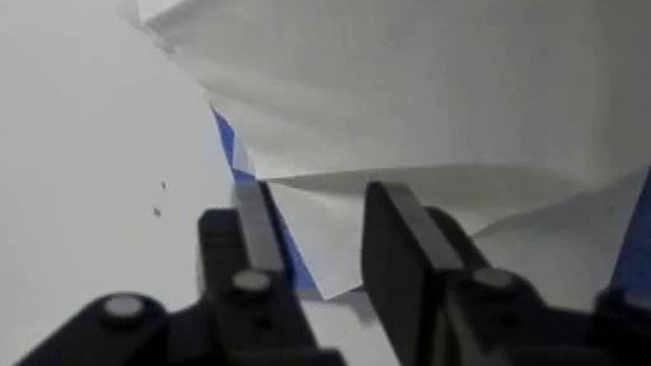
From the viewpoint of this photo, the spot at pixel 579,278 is 0.313m away.
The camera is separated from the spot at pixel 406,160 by 0.326m.
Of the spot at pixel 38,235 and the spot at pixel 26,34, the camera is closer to the spot at pixel 26,34.
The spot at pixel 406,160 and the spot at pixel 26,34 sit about 0.226m from each other.
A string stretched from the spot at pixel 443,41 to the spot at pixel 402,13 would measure 0.016m.
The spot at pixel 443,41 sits 0.293m from the camera.
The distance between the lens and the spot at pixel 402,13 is 0.294m.
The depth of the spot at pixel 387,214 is 0.165m.
